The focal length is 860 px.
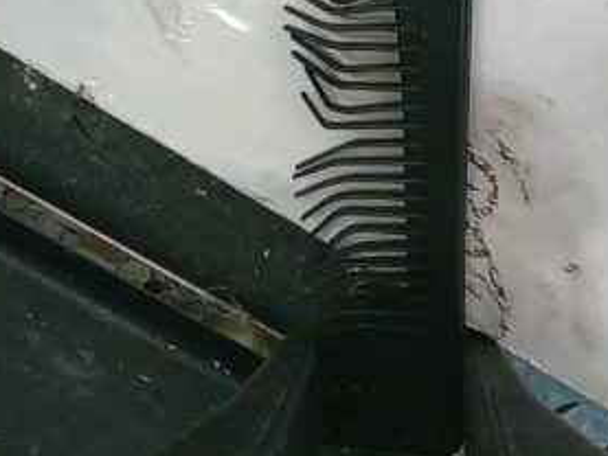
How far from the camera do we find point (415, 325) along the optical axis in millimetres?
134

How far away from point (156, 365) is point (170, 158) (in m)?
0.04

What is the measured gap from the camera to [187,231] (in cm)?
14.6

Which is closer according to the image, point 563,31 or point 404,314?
point 563,31

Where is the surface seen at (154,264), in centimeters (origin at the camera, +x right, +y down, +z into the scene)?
(-2.5, 0.6, 15.2)

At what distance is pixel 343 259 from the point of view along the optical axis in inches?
5.34

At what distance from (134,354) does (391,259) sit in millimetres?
50

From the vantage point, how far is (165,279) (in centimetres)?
15.2

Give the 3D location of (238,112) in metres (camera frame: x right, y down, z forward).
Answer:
(-0.009, -0.017, 0.128)

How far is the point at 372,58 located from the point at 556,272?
42 mm

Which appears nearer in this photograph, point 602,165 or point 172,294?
point 602,165

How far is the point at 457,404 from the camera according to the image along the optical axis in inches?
5.42

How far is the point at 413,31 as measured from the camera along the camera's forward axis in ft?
0.38

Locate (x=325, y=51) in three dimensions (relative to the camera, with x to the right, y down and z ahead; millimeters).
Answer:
(3, -24, 121)

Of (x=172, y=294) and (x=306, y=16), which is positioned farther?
(x=172, y=294)

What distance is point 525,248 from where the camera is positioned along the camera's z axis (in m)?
0.12

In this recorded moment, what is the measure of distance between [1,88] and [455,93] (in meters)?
0.07

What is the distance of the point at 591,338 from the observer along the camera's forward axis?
128 mm

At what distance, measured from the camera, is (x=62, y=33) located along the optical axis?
0.424 ft
